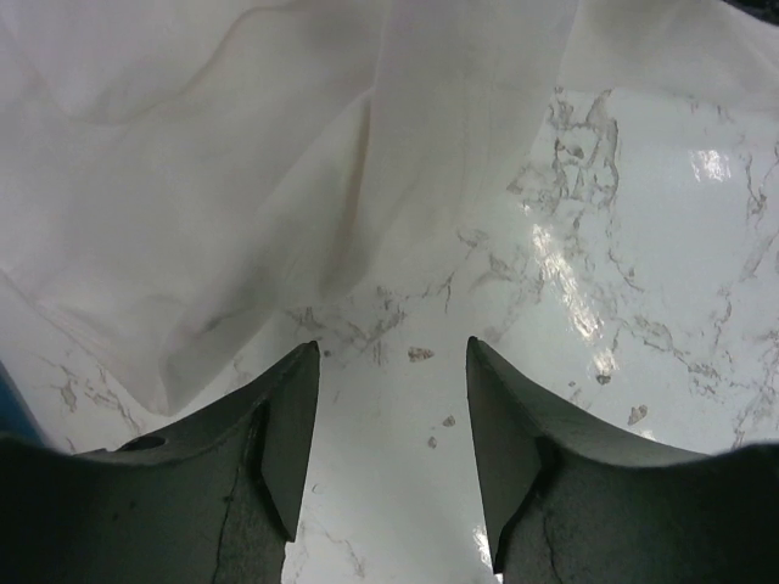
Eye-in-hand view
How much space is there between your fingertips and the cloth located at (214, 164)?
9.9 cm.
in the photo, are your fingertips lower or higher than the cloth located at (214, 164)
Lower.
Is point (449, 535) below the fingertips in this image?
Yes.
